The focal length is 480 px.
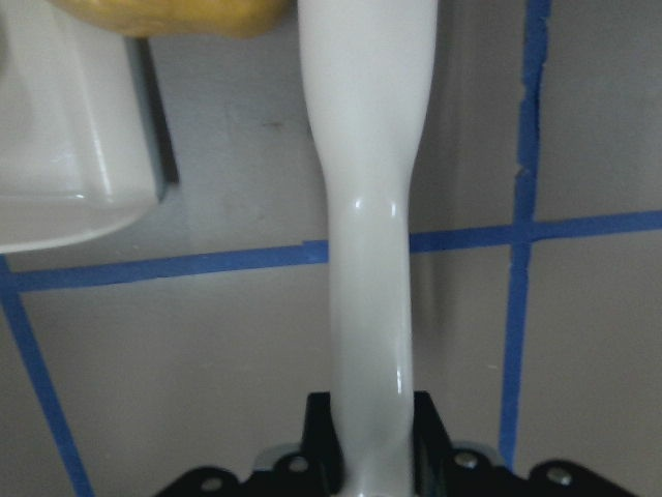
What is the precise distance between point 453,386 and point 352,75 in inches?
7.18

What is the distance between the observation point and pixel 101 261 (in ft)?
0.714

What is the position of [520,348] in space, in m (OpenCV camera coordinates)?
(0.096, 0.054, 0.250)

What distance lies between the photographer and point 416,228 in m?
0.221

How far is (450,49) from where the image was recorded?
192 mm

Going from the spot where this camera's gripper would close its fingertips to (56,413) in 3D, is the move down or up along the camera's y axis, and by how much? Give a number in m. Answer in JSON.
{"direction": "down", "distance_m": 0.027}

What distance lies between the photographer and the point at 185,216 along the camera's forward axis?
212mm

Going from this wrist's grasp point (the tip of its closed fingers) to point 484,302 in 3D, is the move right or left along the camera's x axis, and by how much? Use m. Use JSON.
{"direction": "right", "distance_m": 0.062}

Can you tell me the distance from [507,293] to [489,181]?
5.9 centimetres

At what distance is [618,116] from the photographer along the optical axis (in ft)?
0.680

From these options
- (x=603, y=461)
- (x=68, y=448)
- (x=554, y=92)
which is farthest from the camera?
(x=603, y=461)

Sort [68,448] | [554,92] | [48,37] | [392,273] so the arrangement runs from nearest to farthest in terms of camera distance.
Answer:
[392,273] < [48,37] < [554,92] < [68,448]

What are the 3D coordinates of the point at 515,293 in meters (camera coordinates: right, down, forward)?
(0.088, 0.024, 0.237)

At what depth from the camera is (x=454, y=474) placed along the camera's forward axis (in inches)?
4.27

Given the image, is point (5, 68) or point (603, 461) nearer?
point (5, 68)

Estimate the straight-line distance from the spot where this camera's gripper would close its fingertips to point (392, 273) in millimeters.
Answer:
57

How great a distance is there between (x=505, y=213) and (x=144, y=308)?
0.175m

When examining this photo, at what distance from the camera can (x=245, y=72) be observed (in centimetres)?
19.1

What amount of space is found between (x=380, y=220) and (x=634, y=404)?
0.226 metres

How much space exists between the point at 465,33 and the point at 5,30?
177 millimetres

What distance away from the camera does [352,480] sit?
0.134 m

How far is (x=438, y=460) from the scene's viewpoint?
4.67 inches

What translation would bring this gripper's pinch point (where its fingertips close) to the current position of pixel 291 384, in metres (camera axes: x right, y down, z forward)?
(-0.035, 0.013, 0.090)

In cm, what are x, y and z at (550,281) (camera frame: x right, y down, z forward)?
(10.5, 1.8, 23.6)

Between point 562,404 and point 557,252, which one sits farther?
point 562,404

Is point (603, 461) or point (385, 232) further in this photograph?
point (603, 461)

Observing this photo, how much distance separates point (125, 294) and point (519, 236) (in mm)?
187
